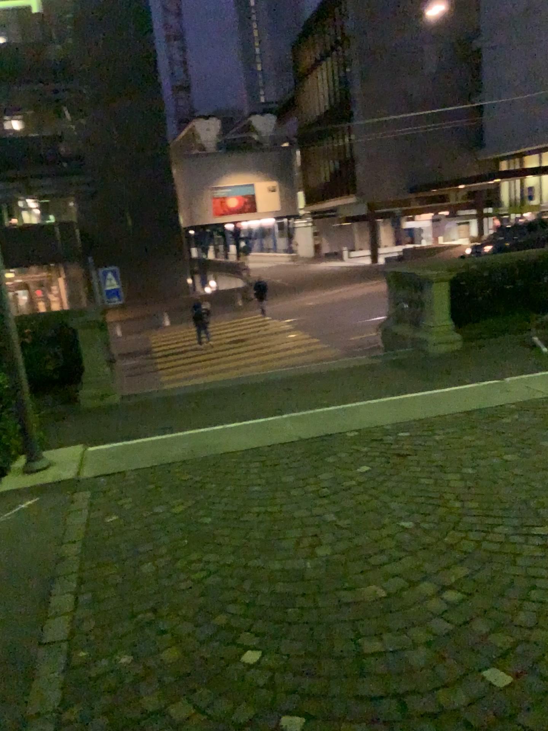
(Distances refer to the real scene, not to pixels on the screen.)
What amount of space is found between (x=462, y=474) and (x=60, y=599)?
2393 mm

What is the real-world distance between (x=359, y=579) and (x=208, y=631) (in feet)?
2.37

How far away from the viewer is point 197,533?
3.36 meters

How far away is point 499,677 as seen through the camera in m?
2.10

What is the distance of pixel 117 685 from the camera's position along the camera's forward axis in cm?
224

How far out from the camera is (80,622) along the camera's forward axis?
8.70 ft

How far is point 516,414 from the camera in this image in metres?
4.73

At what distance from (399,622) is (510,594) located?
0.50 metres

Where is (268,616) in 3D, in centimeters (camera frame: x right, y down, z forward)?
(-2, 109, 255)

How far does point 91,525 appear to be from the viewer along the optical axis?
3.59 m

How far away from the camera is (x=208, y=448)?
4746 millimetres

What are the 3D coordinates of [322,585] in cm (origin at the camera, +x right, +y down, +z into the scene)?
(22, 103, 275)

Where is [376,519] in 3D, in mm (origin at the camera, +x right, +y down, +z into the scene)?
(567, 885, 3320)

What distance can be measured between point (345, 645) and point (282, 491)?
5.06 ft

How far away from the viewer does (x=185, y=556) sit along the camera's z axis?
3123mm

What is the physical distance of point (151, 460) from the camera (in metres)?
4.62

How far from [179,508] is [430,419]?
222 cm
